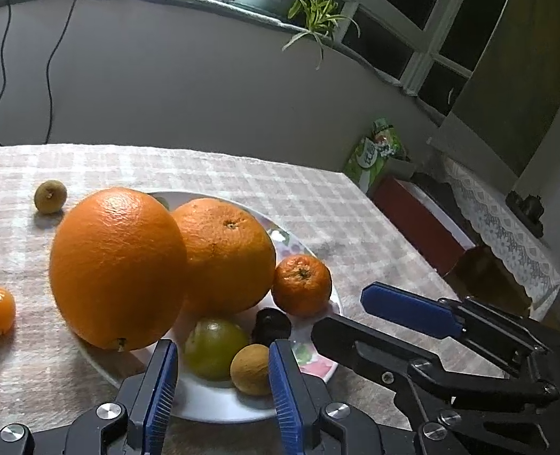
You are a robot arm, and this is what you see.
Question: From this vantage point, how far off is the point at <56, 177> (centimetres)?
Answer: Around 24.6 centimetres

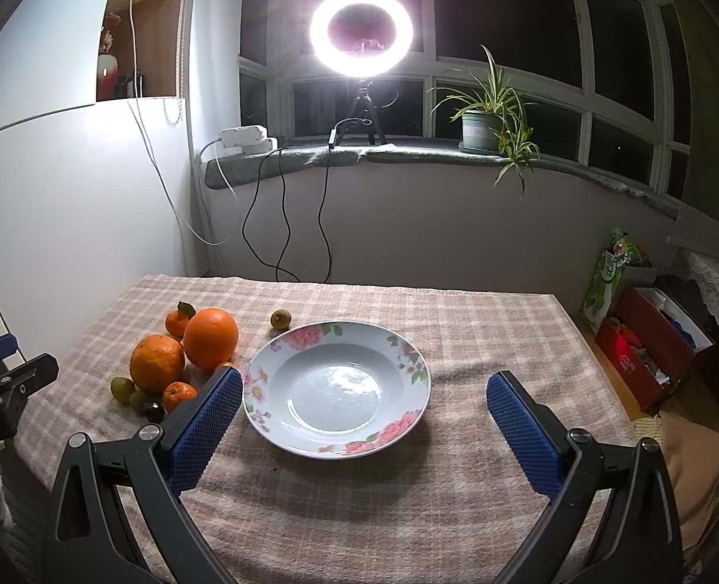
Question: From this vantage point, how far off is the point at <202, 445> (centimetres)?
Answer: Around 7.3 centimetres

